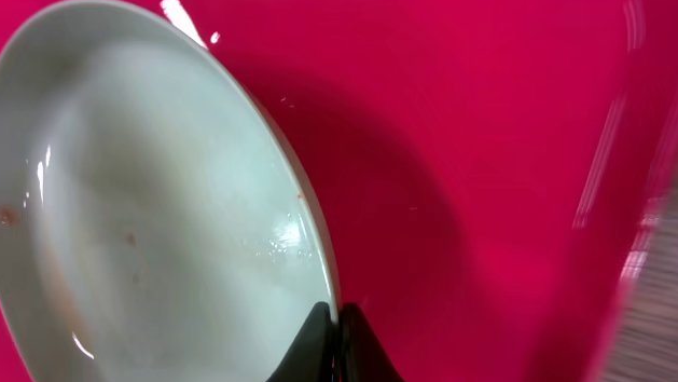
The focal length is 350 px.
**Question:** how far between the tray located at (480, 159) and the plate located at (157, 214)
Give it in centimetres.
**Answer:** 11.7 centimetres

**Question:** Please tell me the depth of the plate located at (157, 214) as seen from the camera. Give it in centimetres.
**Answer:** 11.7 centimetres

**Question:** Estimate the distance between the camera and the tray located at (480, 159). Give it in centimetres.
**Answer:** 13.2 centimetres

